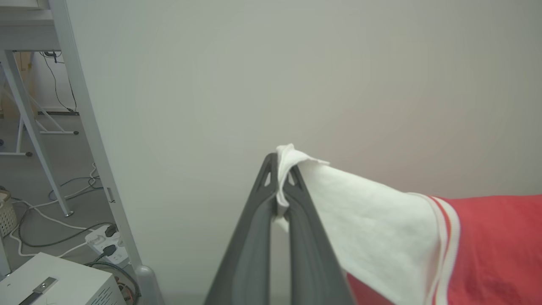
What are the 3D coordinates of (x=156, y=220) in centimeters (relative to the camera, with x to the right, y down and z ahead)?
(-21.4, 14.0, 38.3)

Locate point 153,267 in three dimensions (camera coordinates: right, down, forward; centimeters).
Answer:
(-25.4, 26.7, 44.0)

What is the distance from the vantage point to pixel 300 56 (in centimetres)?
25.9

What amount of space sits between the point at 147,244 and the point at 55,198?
1001mm

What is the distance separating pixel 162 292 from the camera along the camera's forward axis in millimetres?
469

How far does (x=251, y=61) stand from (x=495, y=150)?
38.6 centimetres

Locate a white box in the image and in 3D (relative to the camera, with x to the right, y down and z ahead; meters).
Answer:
(55, 281), at (-0.525, 0.332, 0.466)

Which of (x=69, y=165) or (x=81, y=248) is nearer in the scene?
(x=81, y=248)

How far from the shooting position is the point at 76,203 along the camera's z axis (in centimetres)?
97.0

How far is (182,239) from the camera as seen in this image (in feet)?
1.31

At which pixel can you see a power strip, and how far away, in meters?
[106, 243], 0.741 meters

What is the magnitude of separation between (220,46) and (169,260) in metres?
0.43

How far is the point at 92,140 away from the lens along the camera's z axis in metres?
0.32

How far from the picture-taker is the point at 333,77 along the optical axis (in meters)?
0.27

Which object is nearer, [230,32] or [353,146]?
[230,32]

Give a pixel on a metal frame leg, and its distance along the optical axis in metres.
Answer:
(91, 135), 0.318 metres

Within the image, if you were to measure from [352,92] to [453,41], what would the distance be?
5.35 inches

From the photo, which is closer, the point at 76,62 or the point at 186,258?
the point at 76,62

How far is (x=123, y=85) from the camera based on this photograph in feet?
0.93

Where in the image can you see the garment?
[491, 245]

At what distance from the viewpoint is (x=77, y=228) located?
82.5 centimetres
